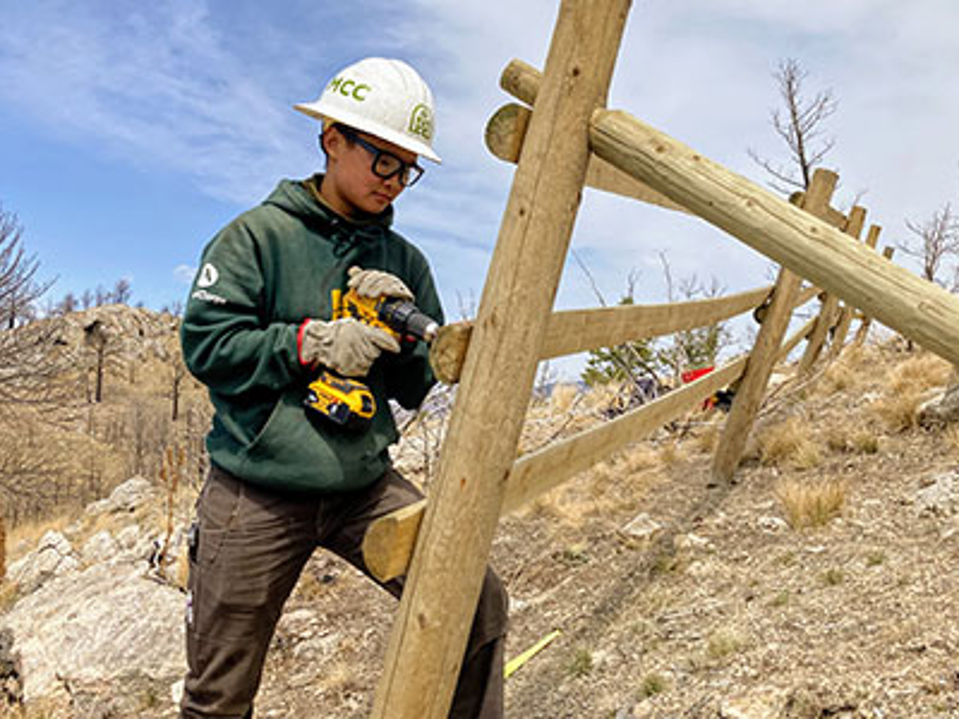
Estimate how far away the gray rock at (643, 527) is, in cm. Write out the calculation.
Edge pixels: (627, 538), (654, 517)
Actual size: about 21.7 cm
Size in the image = sqrt((654 - 627)^2 + (538 - 517)^2) = 34 px
Focal length: about 730 px
Distance = focal length * actual size / size in the image = 730 * 21.7 / 34 = 465.9 cm
